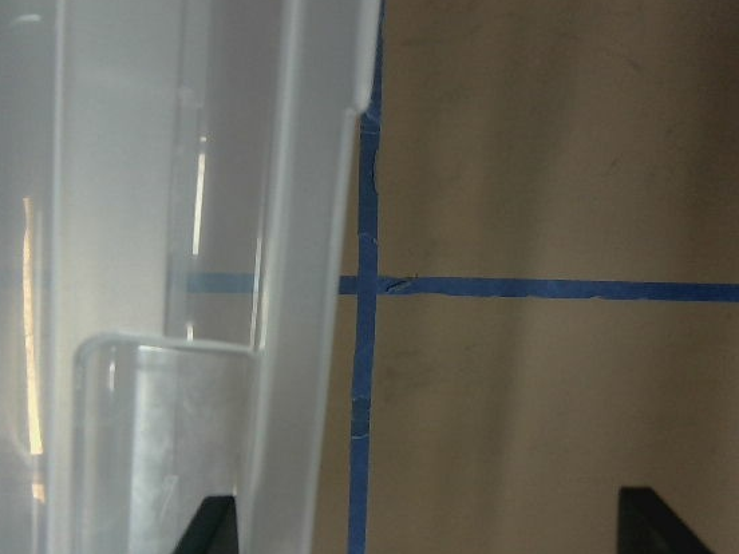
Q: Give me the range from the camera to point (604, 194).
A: around 31.8 cm
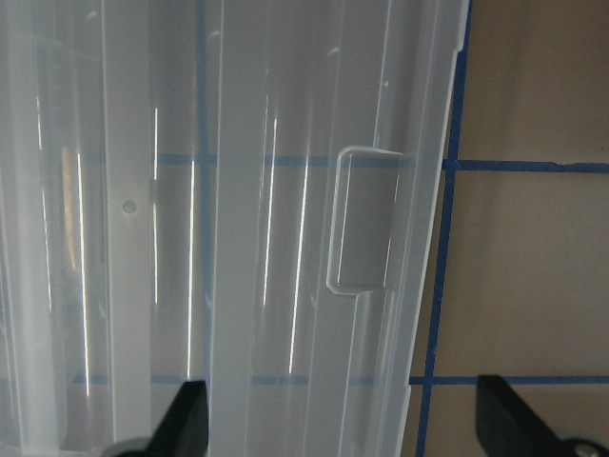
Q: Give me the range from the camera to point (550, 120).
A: around 42.7 cm
